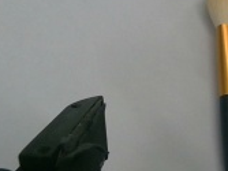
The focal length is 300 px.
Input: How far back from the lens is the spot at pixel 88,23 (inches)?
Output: 8.3 in
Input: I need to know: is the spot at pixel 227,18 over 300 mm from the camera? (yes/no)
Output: no
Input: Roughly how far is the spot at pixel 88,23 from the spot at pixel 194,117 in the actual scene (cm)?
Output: 9.5 cm
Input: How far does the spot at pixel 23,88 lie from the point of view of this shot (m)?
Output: 0.201 m
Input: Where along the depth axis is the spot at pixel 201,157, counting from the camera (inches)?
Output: 6.6 in
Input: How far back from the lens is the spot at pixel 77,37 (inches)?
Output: 8.2 in
